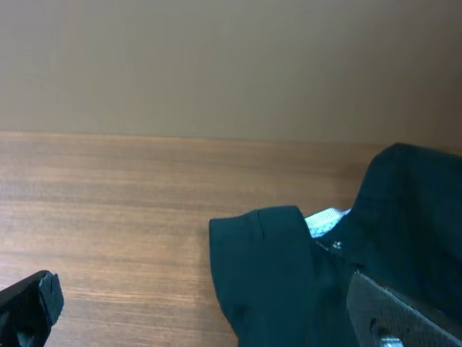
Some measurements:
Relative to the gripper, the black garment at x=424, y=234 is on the right.
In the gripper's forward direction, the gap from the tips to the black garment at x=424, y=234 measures 0.19 metres.
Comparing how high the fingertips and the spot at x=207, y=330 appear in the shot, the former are higher.
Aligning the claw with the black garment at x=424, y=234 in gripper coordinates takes 0.22 metres to the right and 0.12 metres down.
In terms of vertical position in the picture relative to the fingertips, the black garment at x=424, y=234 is further up.
